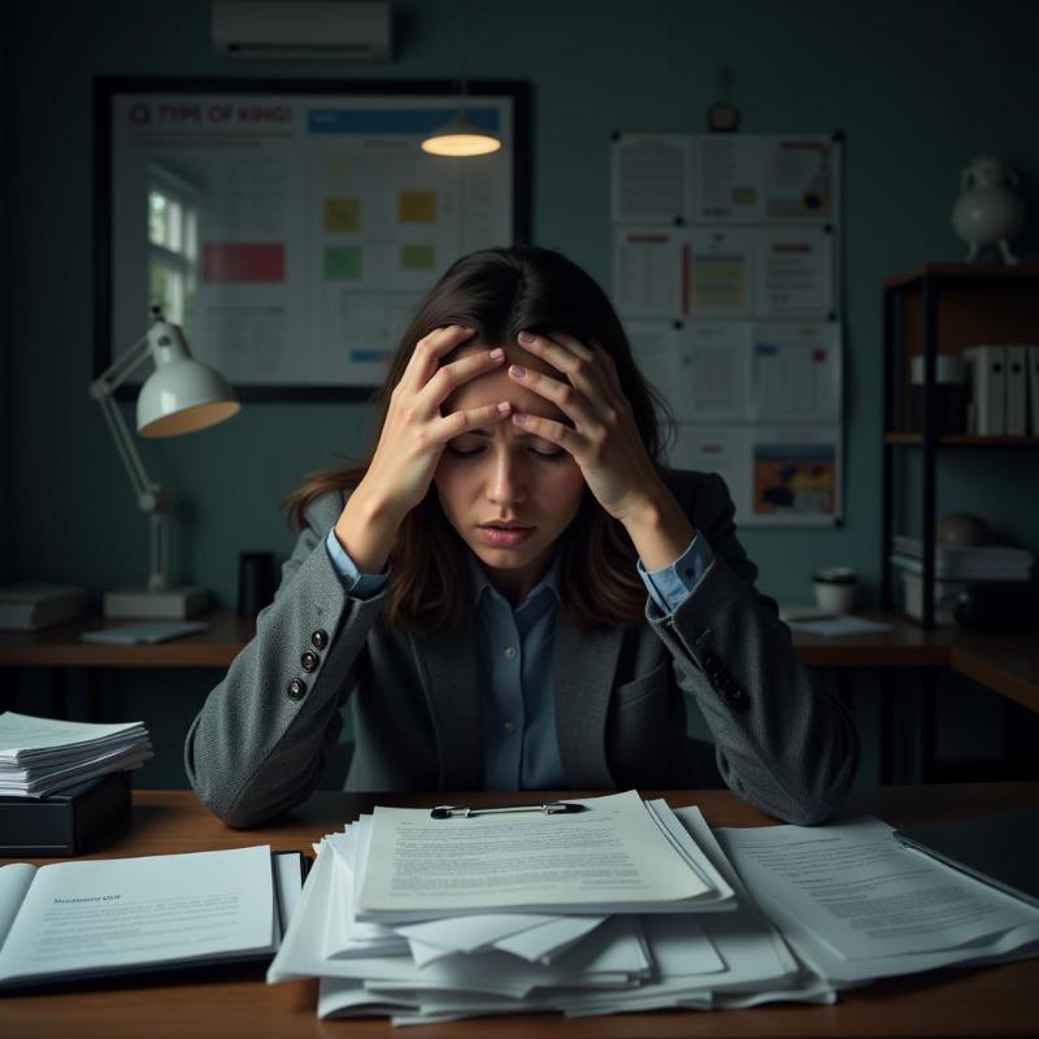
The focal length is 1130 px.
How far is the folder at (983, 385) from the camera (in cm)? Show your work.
Endpoints: (984, 345), (989, 436)
Real size ≈ 22.6 cm
Size in pixels = √((989 − 984)² + (436 − 345)²) = 91 px
Depth = focal length × real size / size in pixels = 1130 × 22.6 / 91 = 280.6 cm
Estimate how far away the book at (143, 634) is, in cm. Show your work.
Endpoints: (81, 636), (204, 629)
Real size ≈ 28.4 cm
Size in pixels = √((204 − 81)² + (636 − 629)²) = 123 px
Depth = focal length × real size / size in pixels = 1130 × 28.4 / 123 = 260.9 cm
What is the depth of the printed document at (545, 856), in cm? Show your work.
Endpoints: (358, 901), (733, 890)
Real size ≈ 29.1 cm
Size in pixels = √((733 − 358)² + (901 − 890)²) = 375 px
Depth = focal length × real size / size in pixels = 1130 × 29.1 / 375 = 87.7 cm
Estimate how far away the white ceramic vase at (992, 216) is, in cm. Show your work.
Endpoints: (977, 157), (977, 260)
Real size ≈ 26.5 cm
Size in pixels = 260 − 157 = 103 px
Depth = focal length × real size / size in pixels = 1130 × 26.5 / 103 = 290.7 cm
